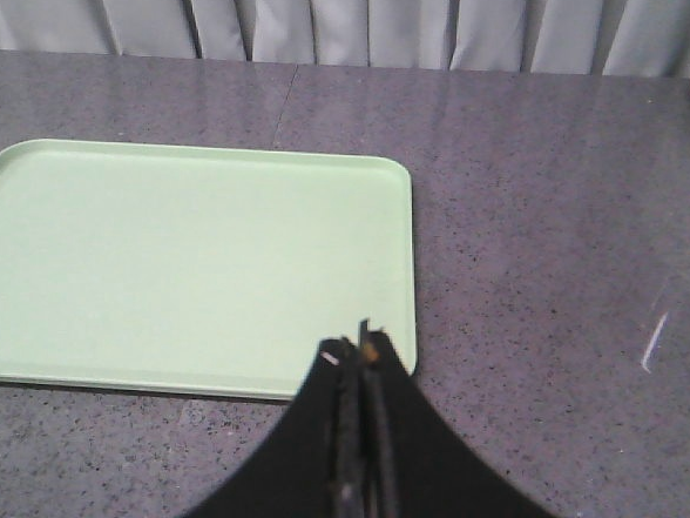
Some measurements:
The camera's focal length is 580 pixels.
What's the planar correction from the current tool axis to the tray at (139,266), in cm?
Go 15.8 centimeters left and 11.0 centimeters down.
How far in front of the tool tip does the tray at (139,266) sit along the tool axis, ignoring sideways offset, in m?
Roughly 0.292 meters.
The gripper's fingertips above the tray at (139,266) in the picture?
No.
